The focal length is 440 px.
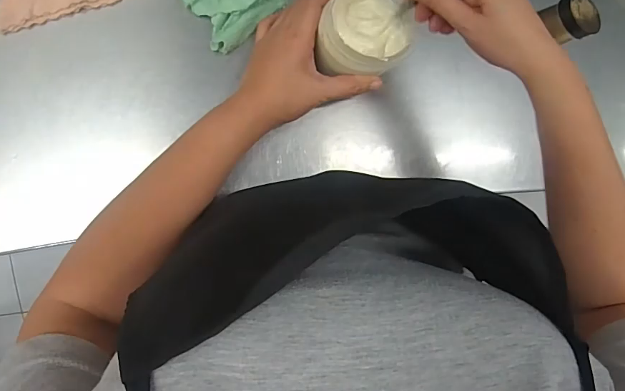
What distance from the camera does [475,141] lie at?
1.389ft

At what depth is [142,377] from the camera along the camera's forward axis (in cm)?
13.7

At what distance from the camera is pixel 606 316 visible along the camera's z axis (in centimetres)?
24.7

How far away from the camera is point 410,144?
0.422 meters

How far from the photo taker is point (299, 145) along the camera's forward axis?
1.307 feet

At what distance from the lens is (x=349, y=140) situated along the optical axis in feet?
1.340

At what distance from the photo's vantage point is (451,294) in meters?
0.181

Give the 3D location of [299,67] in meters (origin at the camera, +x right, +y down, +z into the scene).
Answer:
(-0.010, -0.102, 0.340)

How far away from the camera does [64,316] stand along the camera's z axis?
8.82 inches

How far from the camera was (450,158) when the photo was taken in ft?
1.385
